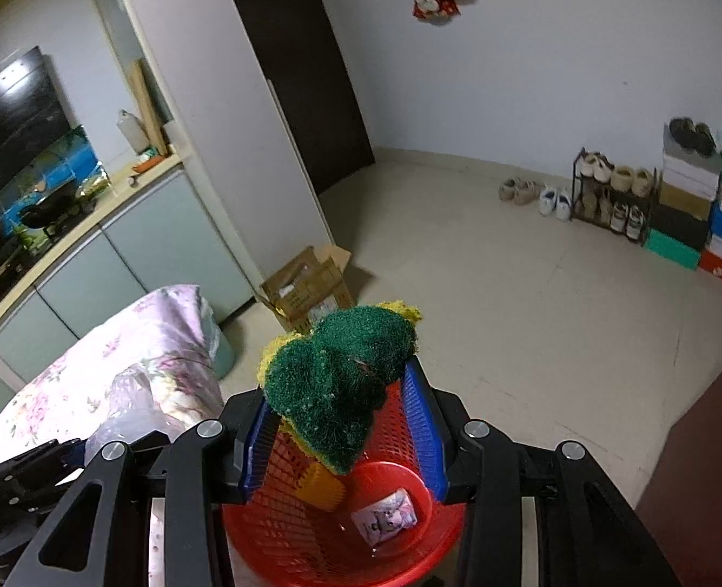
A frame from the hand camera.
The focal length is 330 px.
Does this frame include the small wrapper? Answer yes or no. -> Yes
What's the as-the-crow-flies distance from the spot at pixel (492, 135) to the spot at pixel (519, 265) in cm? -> About 86.1 cm
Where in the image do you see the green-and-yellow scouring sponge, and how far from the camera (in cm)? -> (340, 379), 9.4 cm
